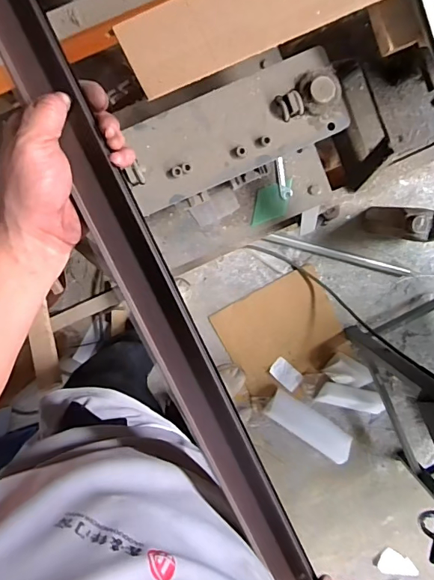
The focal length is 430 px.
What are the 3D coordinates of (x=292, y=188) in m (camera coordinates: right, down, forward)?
(0.142, -0.190, 0.814)

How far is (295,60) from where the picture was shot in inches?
23.94

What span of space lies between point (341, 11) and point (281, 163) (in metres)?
0.296

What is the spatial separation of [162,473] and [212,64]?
1.485 feet

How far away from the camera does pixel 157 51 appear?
50.2 centimetres

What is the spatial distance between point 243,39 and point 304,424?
134.2cm

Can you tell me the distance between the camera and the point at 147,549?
29.3 centimetres

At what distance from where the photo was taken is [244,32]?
0.508 metres

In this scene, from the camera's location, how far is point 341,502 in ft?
5.235

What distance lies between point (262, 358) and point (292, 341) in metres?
0.122

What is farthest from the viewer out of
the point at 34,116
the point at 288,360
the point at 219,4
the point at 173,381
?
the point at 288,360

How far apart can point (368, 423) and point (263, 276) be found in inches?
26.51

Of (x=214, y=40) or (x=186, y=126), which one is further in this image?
(x=186, y=126)

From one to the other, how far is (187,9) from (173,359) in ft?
1.298

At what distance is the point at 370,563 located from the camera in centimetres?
173.8

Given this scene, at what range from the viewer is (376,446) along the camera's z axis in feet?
5.232

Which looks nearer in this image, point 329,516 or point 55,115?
point 55,115

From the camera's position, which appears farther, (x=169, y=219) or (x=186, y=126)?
(x=169, y=219)

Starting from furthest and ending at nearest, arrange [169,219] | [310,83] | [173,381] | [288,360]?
[288,360], [169,219], [310,83], [173,381]

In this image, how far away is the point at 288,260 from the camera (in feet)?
4.765

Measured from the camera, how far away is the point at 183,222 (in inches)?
31.85

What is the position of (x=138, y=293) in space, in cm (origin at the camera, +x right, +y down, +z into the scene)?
(-6.8, 0.3, 37.8)

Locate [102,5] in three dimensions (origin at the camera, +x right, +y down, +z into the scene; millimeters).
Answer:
(-143, -355, 543)
